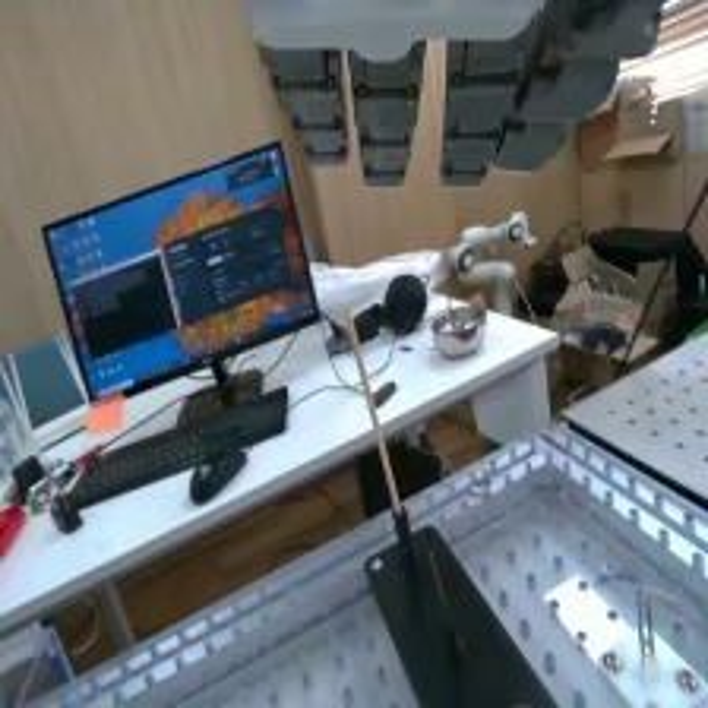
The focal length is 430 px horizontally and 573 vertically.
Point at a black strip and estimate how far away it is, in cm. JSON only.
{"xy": [459, 633], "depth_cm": 29.6}
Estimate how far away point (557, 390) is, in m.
2.17
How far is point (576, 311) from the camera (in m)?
2.15
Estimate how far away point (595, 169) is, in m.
2.99
